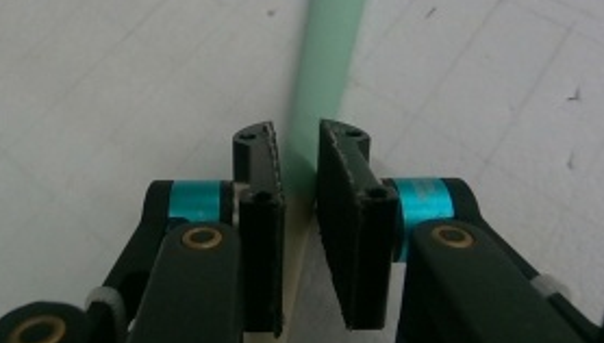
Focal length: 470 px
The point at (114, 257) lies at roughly 106 mm from the camera.
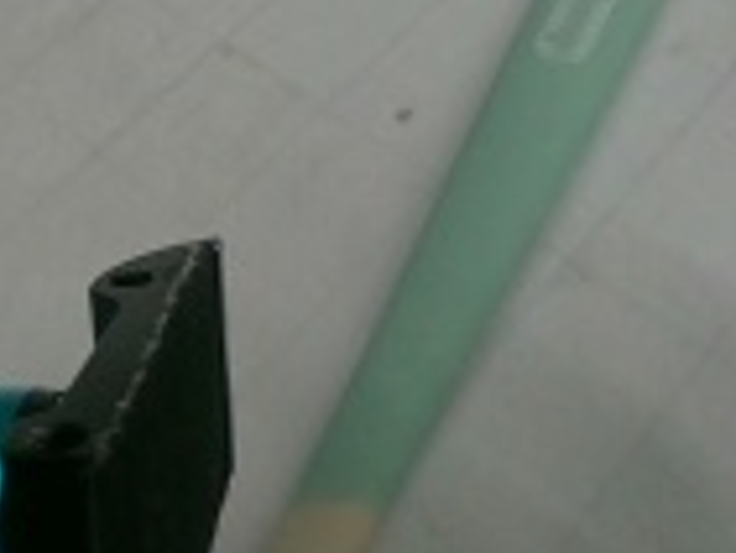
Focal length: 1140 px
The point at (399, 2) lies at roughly 157 mm from the camera.
